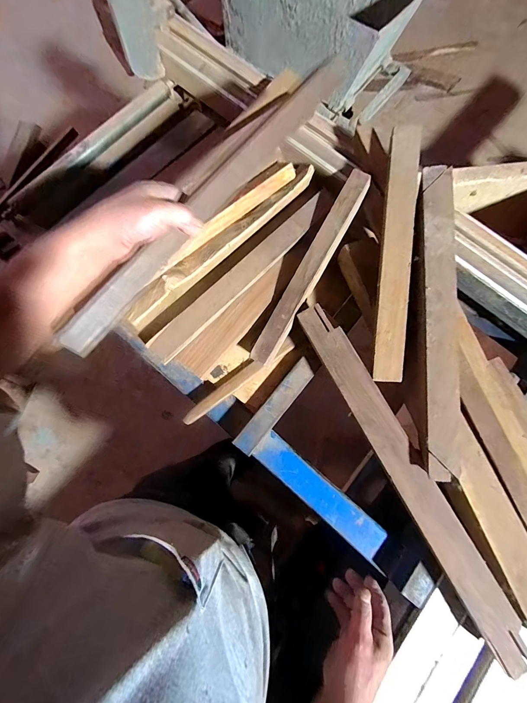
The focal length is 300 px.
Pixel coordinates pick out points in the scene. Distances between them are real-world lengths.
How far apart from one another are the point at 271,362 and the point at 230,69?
64.3 cm

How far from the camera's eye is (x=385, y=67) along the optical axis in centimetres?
123.4

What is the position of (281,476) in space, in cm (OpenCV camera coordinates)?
(3.2, 22.8, 55.0)

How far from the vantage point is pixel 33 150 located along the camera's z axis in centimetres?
156.6

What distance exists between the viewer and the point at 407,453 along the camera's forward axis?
46.9cm

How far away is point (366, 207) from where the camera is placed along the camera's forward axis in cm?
61.0

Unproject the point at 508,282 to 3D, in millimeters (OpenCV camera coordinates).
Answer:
(450, -126, 554)

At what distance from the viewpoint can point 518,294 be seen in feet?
1.812

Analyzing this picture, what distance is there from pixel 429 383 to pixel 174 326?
1.326 ft

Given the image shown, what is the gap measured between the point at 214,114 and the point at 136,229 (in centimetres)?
63.7

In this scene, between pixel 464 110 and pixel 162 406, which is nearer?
pixel 162 406

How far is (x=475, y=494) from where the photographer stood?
469 mm

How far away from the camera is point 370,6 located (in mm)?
1159

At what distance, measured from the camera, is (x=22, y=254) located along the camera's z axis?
0.294 meters

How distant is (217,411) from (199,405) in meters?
0.043

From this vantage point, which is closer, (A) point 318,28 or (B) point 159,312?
(B) point 159,312

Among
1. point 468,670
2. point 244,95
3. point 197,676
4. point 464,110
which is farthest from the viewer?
point 464,110

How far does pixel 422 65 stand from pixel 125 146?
1976mm

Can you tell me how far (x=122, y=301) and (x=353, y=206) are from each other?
16.14 inches

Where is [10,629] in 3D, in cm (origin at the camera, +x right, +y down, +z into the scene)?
(-14.0, 15.3, 16.6)

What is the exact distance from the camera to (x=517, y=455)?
46.6 centimetres

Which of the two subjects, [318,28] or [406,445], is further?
[318,28]

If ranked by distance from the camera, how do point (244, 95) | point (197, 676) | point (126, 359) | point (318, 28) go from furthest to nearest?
1. point (126, 359)
2. point (318, 28)
3. point (244, 95)
4. point (197, 676)
